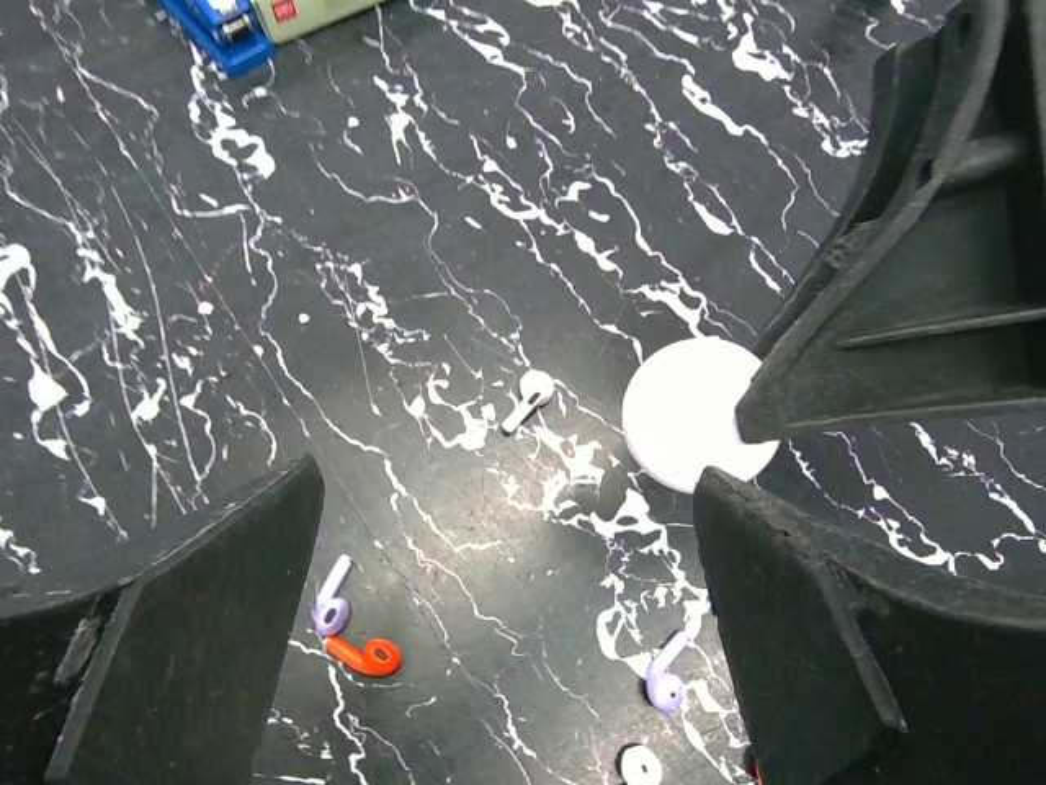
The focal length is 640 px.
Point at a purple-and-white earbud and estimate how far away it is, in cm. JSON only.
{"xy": [666, 687], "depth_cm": 26.0}
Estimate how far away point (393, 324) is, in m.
0.320
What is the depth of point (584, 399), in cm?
31.3
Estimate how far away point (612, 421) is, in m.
0.311
